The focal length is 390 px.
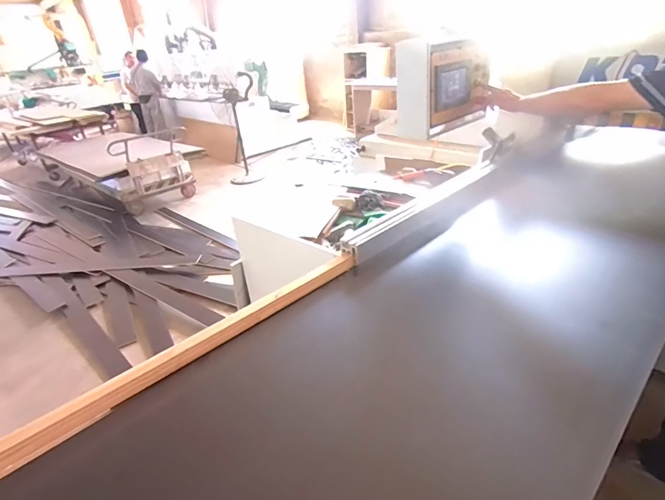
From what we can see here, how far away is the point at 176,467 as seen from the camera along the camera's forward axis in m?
0.68

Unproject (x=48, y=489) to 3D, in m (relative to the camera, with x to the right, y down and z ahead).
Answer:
(-0.469, 0.396, 0.646)

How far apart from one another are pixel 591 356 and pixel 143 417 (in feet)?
4.71

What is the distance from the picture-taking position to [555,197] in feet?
5.42

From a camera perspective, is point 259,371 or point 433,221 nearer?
point 259,371

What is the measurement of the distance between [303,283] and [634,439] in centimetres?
151.8

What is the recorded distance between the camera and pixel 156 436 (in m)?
0.71

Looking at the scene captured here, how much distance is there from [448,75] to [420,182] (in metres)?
0.61

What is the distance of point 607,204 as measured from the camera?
1.46m

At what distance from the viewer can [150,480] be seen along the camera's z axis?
66.1cm

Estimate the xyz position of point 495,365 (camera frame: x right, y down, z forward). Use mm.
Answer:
(369, 260, 882)

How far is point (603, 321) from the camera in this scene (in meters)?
1.39

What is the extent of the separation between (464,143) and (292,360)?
1997mm

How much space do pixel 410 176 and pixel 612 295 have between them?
3.185 ft

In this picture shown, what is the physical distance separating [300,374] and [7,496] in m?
0.52

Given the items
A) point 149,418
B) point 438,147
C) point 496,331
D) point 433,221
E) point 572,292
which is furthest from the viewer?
point 438,147

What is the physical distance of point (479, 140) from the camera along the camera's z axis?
2358 millimetres

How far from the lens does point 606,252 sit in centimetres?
144.9

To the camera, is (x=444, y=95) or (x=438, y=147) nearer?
(x=444, y=95)

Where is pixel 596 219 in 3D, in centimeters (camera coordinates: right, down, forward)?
(100.8, -11.5, 149.2)

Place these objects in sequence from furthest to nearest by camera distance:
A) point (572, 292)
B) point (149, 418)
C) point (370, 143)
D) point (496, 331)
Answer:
point (370, 143) > point (572, 292) > point (496, 331) > point (149, 418)

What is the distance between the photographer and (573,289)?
1.53 meters

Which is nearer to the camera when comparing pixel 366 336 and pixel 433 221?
pixel 366 336
